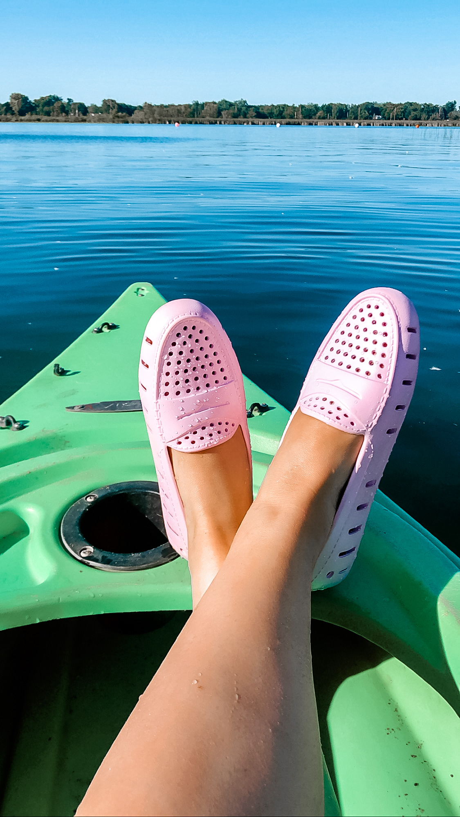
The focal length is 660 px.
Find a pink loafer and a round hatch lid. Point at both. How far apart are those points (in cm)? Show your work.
Pink loafer: pixel (361, 404), depth ≈ 57.3 cm
Round hatch lid: pixel (118, 527), depth ≈ 67.4 cm
Offset across the image ≈ 26.2 cm
Depth offset = 67.4 - 57.3 = 10.1 cm
Distance = √(offset across the image² + depth offset²) = √(26.2² + 10.1²) = 28.1 cm
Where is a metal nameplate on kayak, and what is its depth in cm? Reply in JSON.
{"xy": [108, 406], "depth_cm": 78.0}
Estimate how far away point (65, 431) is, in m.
0.734
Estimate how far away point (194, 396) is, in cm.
61.4
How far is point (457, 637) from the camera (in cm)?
50.2
